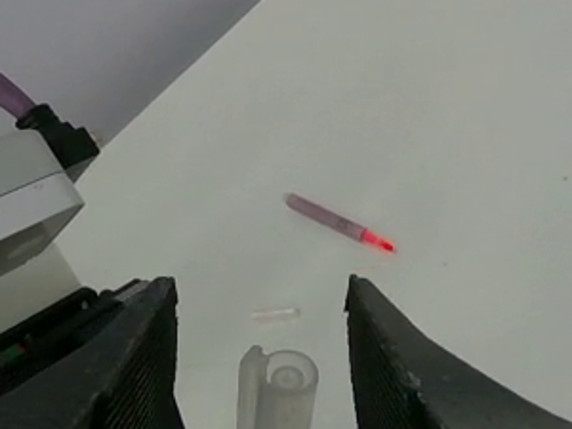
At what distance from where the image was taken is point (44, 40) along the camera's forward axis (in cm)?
69.7

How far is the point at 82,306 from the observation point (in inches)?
8.59

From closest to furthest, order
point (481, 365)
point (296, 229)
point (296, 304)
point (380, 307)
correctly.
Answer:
point (380, 307), point (481, 365), point (296, 304), point (296, 229)

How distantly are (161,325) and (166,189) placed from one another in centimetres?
54.9

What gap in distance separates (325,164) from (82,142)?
17.02 inches

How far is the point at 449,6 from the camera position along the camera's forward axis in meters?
0.671

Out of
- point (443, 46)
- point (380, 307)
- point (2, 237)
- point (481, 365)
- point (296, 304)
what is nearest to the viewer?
point (380, 307)

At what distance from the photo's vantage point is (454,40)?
2.119 ft

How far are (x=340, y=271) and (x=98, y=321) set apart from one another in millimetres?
355

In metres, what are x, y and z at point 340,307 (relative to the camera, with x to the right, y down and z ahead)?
(0.038, 0.066, 0.534)

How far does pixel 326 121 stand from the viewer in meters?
0.643

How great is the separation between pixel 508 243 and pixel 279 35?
33.0 centimetres

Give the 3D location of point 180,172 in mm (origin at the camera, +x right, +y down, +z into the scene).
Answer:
(-95, -38, 668)

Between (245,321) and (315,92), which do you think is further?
(315,92)

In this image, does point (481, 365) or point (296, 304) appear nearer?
point (481, 365)

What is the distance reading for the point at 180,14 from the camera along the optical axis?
2.568 feet

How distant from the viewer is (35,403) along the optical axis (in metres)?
0.088

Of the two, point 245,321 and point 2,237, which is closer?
point 2,237

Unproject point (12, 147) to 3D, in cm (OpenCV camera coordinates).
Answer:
(-6.4, -1.6, 17.1)

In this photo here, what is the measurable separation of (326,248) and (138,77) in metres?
0.335

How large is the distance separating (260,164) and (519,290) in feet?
0.809

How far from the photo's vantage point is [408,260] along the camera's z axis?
537 mm

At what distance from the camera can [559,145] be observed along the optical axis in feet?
1.801
